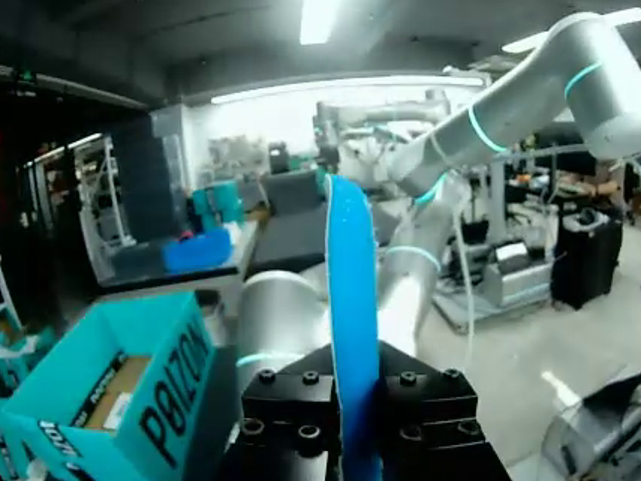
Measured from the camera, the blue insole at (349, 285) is 3.8 inches away.
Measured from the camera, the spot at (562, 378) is 43.4 inches away.
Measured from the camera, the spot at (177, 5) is 110.1 inches away.
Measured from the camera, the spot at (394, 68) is 207.4 inches away.
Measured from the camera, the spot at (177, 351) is 18.8 inches away.
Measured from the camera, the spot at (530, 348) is 55.0 inches away.
